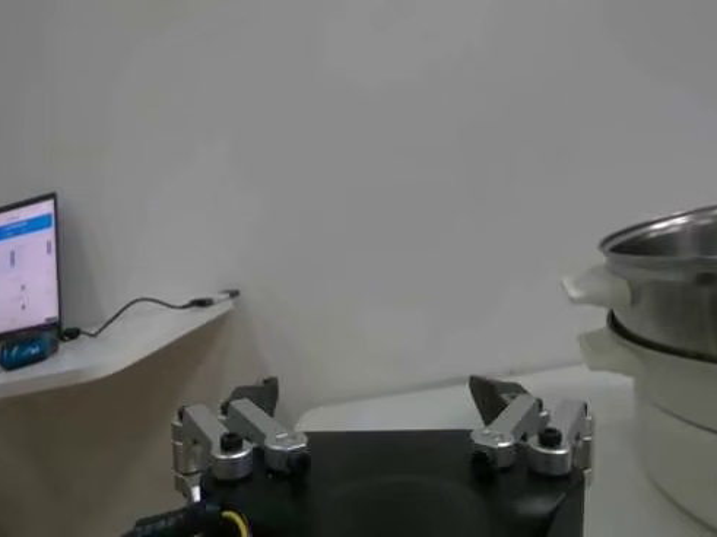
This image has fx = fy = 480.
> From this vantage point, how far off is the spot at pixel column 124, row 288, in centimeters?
about 83.4 cm
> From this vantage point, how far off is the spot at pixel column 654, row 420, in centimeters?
about 39.2 cm
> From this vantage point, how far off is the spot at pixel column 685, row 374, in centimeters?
about 34.0 cm
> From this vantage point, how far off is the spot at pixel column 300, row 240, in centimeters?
about 77.3 cm
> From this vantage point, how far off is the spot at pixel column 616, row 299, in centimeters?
about 39.0 cm
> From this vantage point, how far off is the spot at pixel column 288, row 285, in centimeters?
about 78.8 cm
